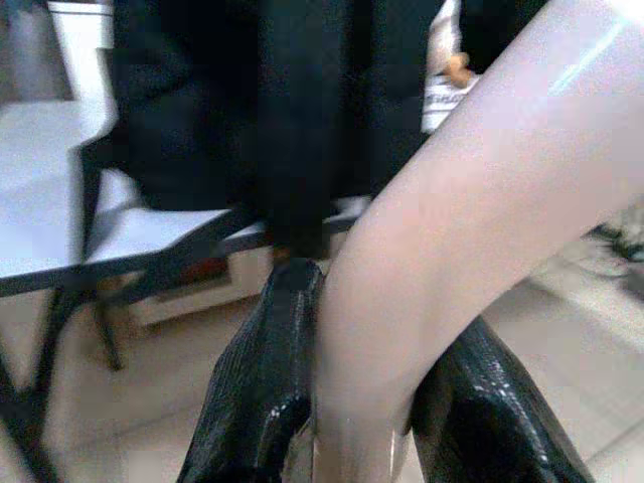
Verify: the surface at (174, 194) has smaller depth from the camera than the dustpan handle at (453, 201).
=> no
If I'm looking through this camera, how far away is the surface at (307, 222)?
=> 0.277 metres
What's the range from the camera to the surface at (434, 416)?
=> 0.062 metres
